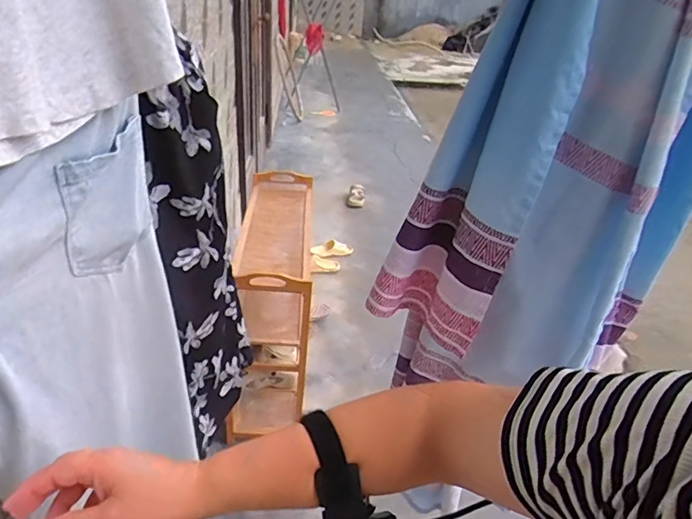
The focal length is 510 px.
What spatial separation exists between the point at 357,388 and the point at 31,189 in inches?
64.46

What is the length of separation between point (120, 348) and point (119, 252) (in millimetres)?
120

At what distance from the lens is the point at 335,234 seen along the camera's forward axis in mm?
2758

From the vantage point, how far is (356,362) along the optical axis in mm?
2088

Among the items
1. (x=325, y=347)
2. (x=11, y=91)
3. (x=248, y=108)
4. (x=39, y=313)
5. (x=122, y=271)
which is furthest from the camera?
(x=248, y=108)

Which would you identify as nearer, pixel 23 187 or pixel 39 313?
pixel 23 187

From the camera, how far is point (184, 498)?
1.248 ft

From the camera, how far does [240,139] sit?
7.247 feet

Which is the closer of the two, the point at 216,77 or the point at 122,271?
the point at 122,271

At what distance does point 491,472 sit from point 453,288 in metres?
0.291

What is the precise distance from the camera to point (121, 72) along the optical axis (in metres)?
0.435

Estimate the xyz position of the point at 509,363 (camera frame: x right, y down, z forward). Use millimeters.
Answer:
(207, 132, 645)

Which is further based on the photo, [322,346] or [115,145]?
[322,346]

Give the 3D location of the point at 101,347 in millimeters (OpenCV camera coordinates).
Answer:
(-257, 92, 536)

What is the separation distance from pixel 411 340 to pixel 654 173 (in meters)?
0.417

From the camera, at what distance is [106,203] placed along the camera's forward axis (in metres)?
0.482

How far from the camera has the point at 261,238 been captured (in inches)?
66.14

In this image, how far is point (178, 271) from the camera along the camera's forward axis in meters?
0.871

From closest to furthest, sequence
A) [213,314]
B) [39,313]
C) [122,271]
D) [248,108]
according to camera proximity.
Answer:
[39,313] → [122,271] → [213,314] → [248,108]

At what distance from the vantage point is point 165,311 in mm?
627

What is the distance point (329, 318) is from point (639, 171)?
1.807 m

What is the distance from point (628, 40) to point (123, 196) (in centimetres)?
51.6

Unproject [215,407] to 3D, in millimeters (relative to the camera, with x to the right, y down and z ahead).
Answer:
(-289, 330, 1132)
